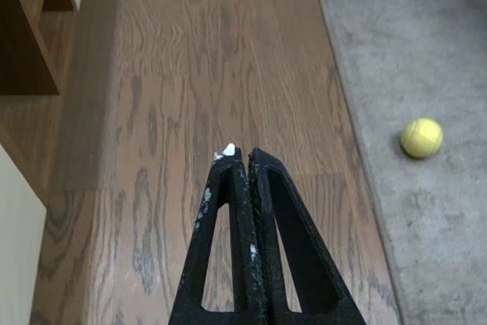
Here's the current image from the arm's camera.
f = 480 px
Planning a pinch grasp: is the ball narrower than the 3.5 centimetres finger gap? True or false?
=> False
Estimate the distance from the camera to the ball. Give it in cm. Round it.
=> 77
